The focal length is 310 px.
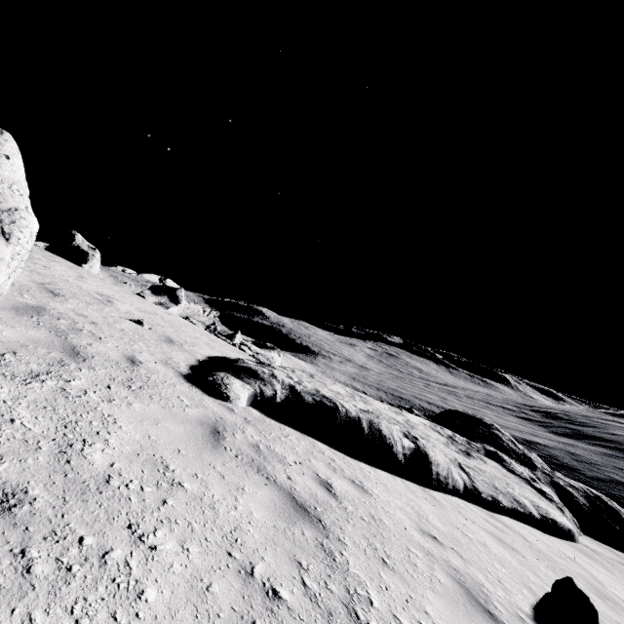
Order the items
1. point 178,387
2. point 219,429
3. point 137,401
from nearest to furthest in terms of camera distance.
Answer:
point 137,401 → point 219,429 → point 178,387

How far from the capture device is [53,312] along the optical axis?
6270mm

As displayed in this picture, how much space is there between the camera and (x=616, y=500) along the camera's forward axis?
6981 centimetres

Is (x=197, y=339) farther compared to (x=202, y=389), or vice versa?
(x=197, y=339)

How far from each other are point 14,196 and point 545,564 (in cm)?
1226

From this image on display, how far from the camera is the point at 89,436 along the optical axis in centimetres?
313

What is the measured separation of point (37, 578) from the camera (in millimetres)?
1743

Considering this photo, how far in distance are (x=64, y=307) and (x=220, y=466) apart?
5798 mm

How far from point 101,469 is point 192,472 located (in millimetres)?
942

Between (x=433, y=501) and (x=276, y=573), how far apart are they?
594 centimetres

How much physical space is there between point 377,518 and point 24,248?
665cm

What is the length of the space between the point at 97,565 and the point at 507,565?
6.79 m

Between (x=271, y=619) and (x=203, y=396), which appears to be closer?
(x=271, y=619)

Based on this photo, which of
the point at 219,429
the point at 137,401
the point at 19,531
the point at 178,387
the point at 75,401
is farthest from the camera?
the point at 178,387

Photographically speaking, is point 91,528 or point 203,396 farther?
point 203,396

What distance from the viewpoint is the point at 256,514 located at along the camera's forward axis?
10.9ft

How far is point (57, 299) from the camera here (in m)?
7.32

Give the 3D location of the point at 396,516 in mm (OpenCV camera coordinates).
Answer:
(1424, 3450, 5270)

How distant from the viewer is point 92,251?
2127 cm

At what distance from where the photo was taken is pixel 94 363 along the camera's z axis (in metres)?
4.90

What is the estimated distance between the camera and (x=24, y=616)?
1.56 metres

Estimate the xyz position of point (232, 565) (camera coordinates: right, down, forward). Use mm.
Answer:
(-644, 2050, 2527)

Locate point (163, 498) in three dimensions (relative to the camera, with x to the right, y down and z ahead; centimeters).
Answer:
(-135, 170, 284)
